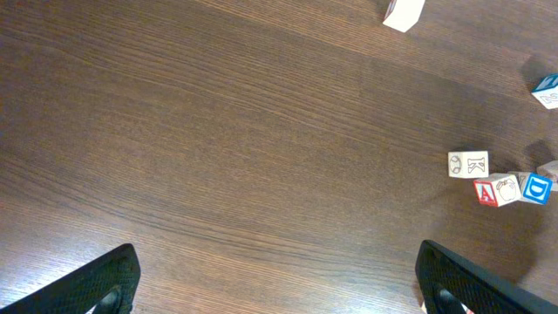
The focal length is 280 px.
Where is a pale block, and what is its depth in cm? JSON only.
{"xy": [497, 187], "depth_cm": 32.2}
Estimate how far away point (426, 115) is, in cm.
34.9
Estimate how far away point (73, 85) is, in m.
0.322
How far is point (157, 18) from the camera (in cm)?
32.9
